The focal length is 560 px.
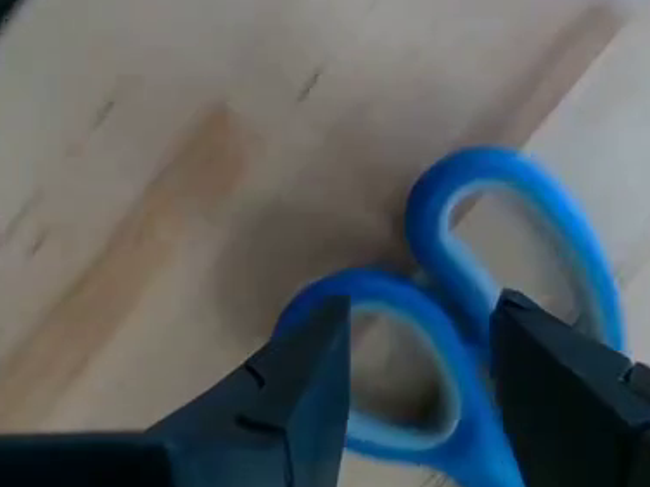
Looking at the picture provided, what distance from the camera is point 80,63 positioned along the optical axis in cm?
11.1

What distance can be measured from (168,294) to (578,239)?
0.091 metres

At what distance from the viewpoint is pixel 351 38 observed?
4.44 inches

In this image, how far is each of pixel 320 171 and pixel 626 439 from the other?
7.8 centimetres

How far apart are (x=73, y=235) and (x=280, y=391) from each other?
7.1 cm

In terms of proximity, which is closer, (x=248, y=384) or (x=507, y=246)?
(x=248, y=384)

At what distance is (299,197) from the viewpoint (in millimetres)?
120

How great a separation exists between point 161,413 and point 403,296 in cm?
6.1

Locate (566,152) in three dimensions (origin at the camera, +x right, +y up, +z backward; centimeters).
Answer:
(5.4, 2.0, -12.2)

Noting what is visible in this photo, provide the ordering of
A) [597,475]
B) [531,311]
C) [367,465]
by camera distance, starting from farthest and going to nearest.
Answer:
[367,465] > [531,311] > [597,475]

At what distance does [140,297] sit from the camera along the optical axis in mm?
124

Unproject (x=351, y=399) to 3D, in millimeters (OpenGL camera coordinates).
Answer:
(7, -36, -132)

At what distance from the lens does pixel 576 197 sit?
0.409 feet

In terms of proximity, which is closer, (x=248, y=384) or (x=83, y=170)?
(x=248, y=384)

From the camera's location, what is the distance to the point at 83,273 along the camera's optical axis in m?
0.122

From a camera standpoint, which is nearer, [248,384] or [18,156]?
[248,384]

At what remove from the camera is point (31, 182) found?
116mm

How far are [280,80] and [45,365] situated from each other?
0.257ft

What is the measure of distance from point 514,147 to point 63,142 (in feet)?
0.306

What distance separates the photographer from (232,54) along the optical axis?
0.368 ft

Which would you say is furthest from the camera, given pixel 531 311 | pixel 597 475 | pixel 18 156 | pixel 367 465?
pixel 367 465

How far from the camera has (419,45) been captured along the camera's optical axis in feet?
0.374

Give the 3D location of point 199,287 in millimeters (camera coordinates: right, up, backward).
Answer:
(-26, -9, -124)
